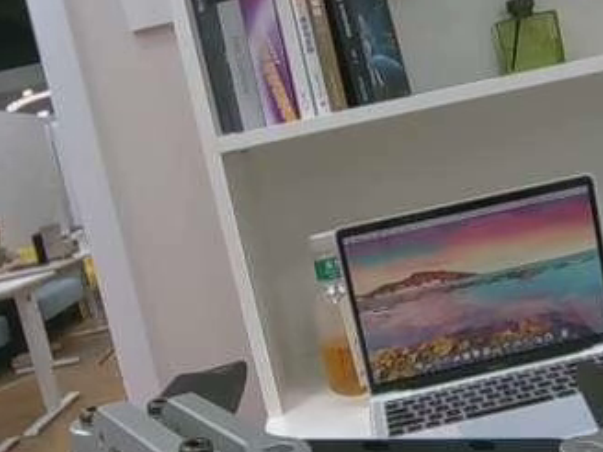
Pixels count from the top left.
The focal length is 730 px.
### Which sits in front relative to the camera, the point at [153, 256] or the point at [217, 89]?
the point at [217, 89]

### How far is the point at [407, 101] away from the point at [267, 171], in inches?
Around 12.9 inches, point to point.

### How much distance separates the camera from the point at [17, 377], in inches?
Its depth is about 198.4 inches.

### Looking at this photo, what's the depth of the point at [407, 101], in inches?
32.7 inches, roughly.

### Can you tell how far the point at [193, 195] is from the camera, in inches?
Looks like 43.7 inches.

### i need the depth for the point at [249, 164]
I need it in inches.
Looks like 43.1 inches.

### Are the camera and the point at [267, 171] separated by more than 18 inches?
yes

